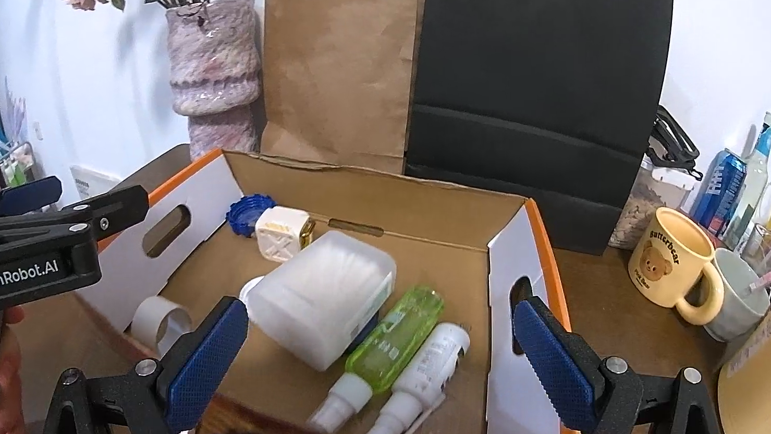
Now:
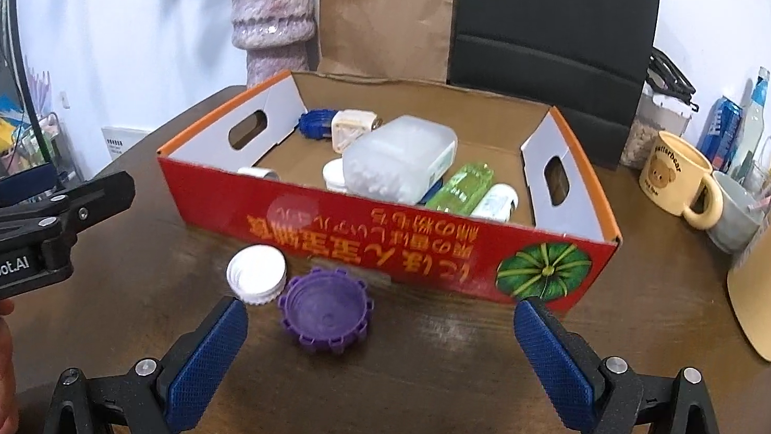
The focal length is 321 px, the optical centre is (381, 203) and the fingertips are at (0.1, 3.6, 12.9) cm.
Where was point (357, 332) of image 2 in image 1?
out of view
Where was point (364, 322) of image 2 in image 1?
out of view
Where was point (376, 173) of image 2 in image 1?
[288, 324]
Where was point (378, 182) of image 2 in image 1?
[291, 334]
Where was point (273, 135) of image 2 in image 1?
[199, 232]
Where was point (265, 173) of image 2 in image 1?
[167, 311]
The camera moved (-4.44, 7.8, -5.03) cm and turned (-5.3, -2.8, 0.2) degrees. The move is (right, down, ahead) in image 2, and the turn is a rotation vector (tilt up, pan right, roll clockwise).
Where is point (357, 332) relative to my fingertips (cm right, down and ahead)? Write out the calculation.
Match in image 1: out of view, so can't triangulate
Estimated depth ~ 16.0 cm
Right of the camera ~ -1.3 cm
Down from the camera ~ 6.8 cm
Offset = (right, down, depth) - fingertips = (-1.3, 6.8, 16.0) - (0.1, 3.6, 12.9) = (-1.4, 3.2, 3.1) cm
Is that point where the fingertips would close? no
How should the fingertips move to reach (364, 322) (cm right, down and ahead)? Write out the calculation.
Match in image 1: out of view, so can't triangulate
Estimated depth ~ 16.5 cm
Right of the camera ~ -1.0 cm
Down from the camera ~ 6.4 cm
Offset = (right, down, depth) - fingertips = (-1.0, 6.4, 16.5) - (0.1, 3.6, 12.9) = (-1.1, 2.8, 3.6) cm
Is that point where the fingertips would close? no
